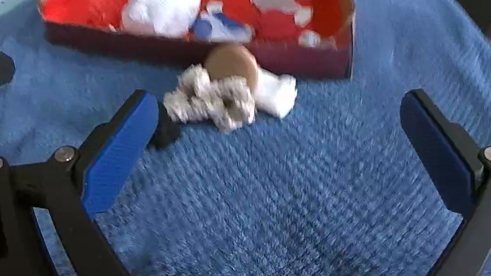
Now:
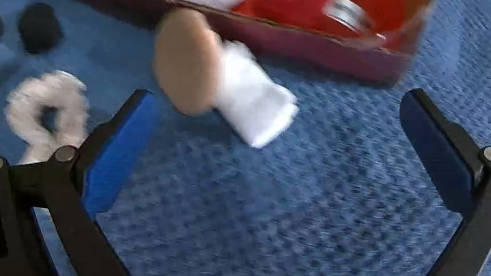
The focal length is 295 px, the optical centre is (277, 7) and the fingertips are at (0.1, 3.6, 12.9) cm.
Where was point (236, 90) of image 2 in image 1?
[264, 85]
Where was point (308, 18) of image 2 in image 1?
[291, 40]
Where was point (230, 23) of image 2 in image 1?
[251, 49]
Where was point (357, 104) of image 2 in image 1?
[329, 89]
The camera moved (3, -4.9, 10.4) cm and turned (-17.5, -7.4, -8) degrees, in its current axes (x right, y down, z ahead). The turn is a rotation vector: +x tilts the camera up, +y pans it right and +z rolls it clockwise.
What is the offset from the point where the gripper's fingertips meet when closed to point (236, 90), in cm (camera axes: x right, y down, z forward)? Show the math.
In image 1: (264, 85)
Lens distortion: small
With the camera's turn undone = (264, 85) rotated by (17.5, 7.4, 8) degrees = (298, -6)
Shift in y = -6 - 90 = -96 px
Pixels from centre = -6 - 7 = -13 px
Depth = (focal length * move down - pixels from centre * move ahead) / shift = (295 * (-4.9) - (-13) * 10.4) / (-96) = (-1445.5 - (-135.2)) / (-96) = -1310.3 / (-96) = 13.6 cm
Right of the camera = (x - centre x) * depth / focal length = (236 - 277) * 13.6 / 295 = -1.9 cm
Down from the camera = (y - centre y) * depth / focal length = (90 - 7) * 13.6 / 295 = 3.8 cm
Offset = (right, down, depth) - fingertips = (-1.9, 3.8, 13.6) - (0.1, 3.6, 12.9) = (-2.0, 0.2, 0.7) cm
Is that point where the fingertips would close? maybe
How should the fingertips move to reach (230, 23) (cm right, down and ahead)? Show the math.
In image 1: (251, 49)
Lens distortion: small
With the camera's turn undone = (251, 49) rotated by (17.5, 7.4, 8) degrees = (290, -43)
Shift in y = -43 - 23 = -66 px
Pixels from centre = -43 - 7 = -50 px
Depth = (focal length * move down - pixels from centre * move ahead) / shift = (295 * (-4.9) - (-50) * 10.4) / (-66) = (-1445.5 - (-520)) / (-66) = -925.5 / (-66) = 14.0 cm
Right of the camera = (x - centre x) * depth / focal length = (230 - 277) * 14.0 / 295 = -2.2 cm
Down from the camera = (y - centre y) * depth / focal length = (23 - 7) * 14.0 / 295 = 0.8 cm
Offset = (right, down, depth) - fingertips = (-2.2, 0.8, 14.0) - (0.1, 3.6, 12.9) = (-2.3, -2.8, 1.1) cm
Is that point where the fingertips would close? no
